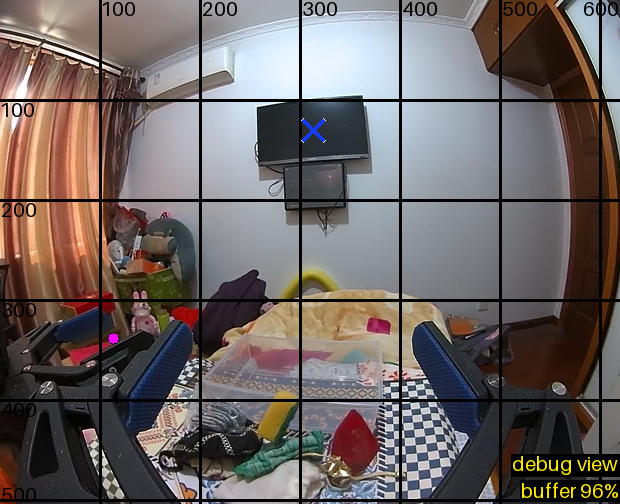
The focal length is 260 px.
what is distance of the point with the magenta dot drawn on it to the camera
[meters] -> About 0.98 m
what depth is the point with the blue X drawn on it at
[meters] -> About 1.57 m
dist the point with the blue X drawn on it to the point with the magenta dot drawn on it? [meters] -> About 1.68 m
